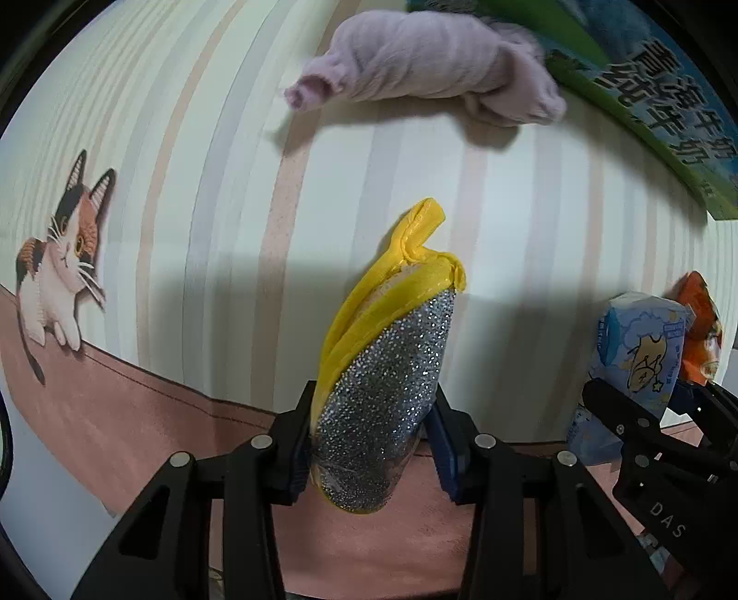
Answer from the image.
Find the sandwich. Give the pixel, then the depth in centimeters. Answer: No sandwich visible.
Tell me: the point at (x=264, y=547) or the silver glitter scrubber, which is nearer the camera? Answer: The point at (x=264, y=547).
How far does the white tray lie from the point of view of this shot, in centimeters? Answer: Can't see any white tray.
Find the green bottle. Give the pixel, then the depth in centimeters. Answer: Not visible.
